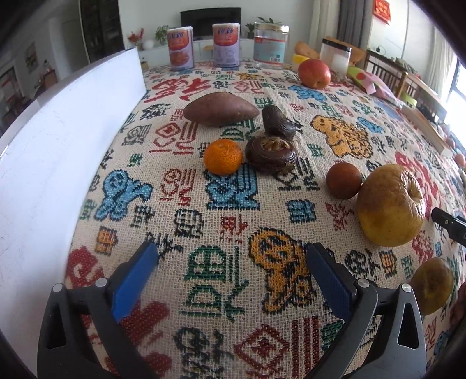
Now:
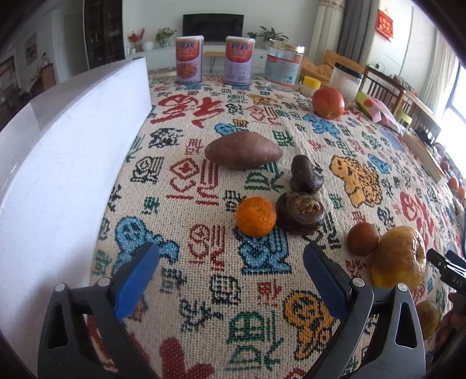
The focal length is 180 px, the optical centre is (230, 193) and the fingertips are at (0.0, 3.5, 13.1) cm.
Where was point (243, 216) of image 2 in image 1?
[208, 153]
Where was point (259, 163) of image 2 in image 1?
[234, 119]
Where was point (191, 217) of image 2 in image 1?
[167, 164]
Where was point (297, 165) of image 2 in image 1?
[265, 112]
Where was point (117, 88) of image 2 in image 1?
[110, 72]
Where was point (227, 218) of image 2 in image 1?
[199, 163]
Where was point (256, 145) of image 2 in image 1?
[228, 101]
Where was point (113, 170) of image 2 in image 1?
[106, 139]
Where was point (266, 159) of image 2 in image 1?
[239, 114]
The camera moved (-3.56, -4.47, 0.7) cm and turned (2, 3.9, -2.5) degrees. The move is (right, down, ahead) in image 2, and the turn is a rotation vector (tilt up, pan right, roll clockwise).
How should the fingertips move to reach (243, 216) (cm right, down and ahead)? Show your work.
Match in image 1: (208, 153)
Lens distortion: small
With the camera's turn undone = (208, 153) rotated by (-2, -3.9, 2.5) degrees = (197, 158)
Parallax in y = 158 − 216 = -58 px
Pixels from centre = 158 − 193 = -35 px
Depth = (focal length × move down − pixels from centre × move ahead) ÷ parallax = (180 × (-4.47) − (-35) × 0.7) ÷ (-58) = (-804.6 − (-24.5)) ÷ (-58) = -780.1 ÷ (-58) = 13.5 cm
Right of the camera = (x − centre x) × depth ÷ focal length = (243 − 230) × 13.5 ÷ 180 = 1.0 cm
Down from the camera = (y − centre y) × depth ÷ focal length = (216 − 193) × 13.5 ÷ 180 = 1.7 cm
Offset = (right, down, depth) − fingertips = (1.0, 1.7, 13.5) − (0.0, 3.5, 13.1) = (1.0, -1.8, 0.4) cm
Is that point where the fingertips would close? maybe
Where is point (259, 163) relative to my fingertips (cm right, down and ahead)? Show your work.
Match in image 1: (234, 119)
Lens distortion: too large to triangulate
Estimated depth ≈ 18.0 cm
Right of the camera = (x − centre x) × depth ÷ focal length = (259 − 230) × 18.0 ÷ 180 = 2.9 cm
Down from the camera = (y − centre y) × depth ÷ focal length = (163 − 193) × 18.0 ÷ 180 = -3.0 cm
Offset = (right, down, depth) − fingertips = (2.9, -3.0, 18.0) − (0.0, 3.5, 13.1) = (2.9, -6.5, 4.9) cm
Is that point where the fingertips would close? no
